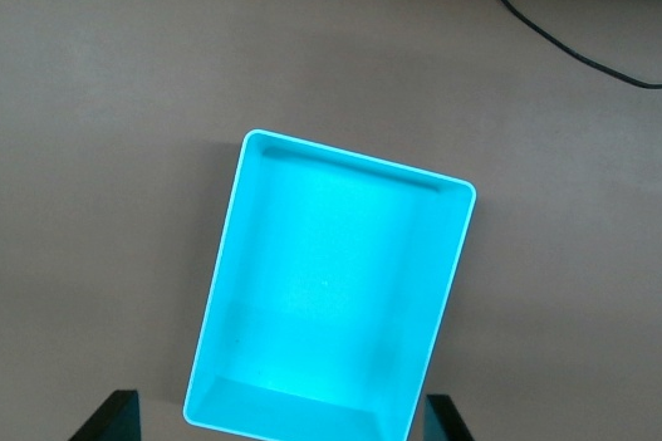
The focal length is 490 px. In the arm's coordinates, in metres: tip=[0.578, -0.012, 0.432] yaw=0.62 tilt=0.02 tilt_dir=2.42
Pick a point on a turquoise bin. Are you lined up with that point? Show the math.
Turquoise bin: at (342, 243)
Going straight down, the gripper lands at: (308, 241)
Gap right in the image ≈ 0.041 m
Gap up in the image ≈ -0.002 m
Image right, in the arm's axes = (cos(yaw), sin(yaw)) = (cos(0.62), sin(0.62)) = (0.814, 0.581)
Image up, in the arm's axes = (-sin(yaw), cos(yaw)) = (-0.581, 0.814)
Move = gap right × image right + gap up × image up = 0.041 × (0.814, 0.581) + (-0.002) × (-0.581, 0.814) = (0.035, 0.022) m
Target = tip + move = (0.578, -0.012) + (0.035, 0.022) = (0.613, 0.010) m
Distance to move = √(0.035² + 0.022²) = 0.041 m
Lined up (within 0.02 m)? 0.041 ≥ 0.02, so no
